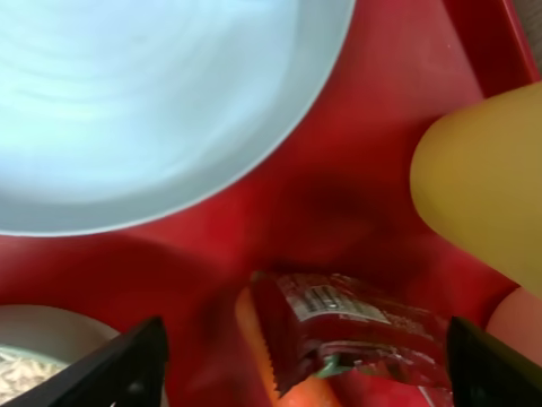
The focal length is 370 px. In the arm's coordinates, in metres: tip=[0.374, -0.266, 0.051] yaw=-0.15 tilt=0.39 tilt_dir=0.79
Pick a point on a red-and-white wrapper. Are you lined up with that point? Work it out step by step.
Red-and-white wrapper: pixel (343, 322)
Where the gripper would land: (304, 331)
Error right in the picture ≈ 0.012 m
Error up in the picture ≈ 0.000 m
Picture right, in the arm's axes = (cos(yaw), sin(yaw)) = (cos(-0.15), sin(-0.15)) = (0.989, -0.149)
Picture up, in the arm's axes = (-sin(yaw), cos(yaw)) = (0.149, 0.989)
Move = error right × picture right + error up × picture up = 0.012 × (0.989, -0.149) + 0.000 × (0.149, 0.989) = (0.012, -0.002) m
Target = tip + move = (0.374, -0.266) + (0.012, -0.002) = (0.386, -0.268) m
Distance to move = √(0.012² + (-0.002)²) = 0.012 m
Lined up (within 0.02 m)? 0.012 < 0.02, so yes
